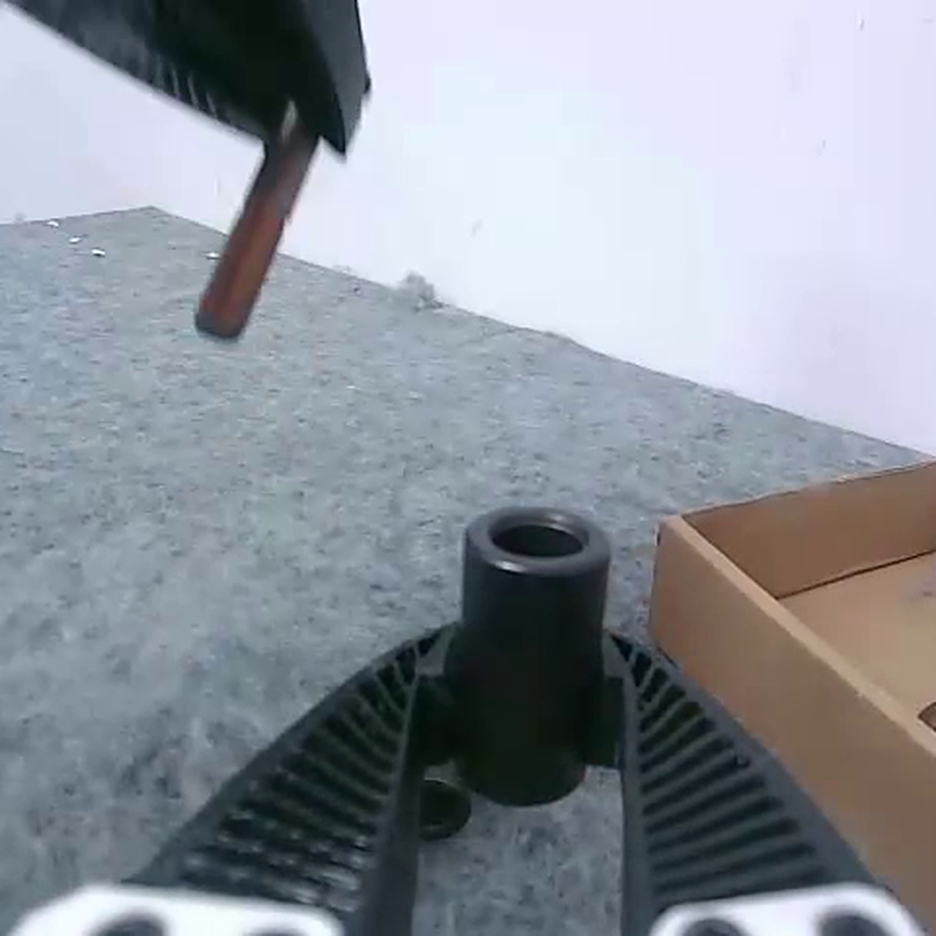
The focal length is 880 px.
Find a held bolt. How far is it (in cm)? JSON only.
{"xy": [248, 234], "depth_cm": 16.3}
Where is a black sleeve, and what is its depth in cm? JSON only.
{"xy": [531, 644], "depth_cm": 11.0}
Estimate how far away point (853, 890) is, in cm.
7.5
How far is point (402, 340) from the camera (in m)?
0.509
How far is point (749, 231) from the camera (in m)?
0.464
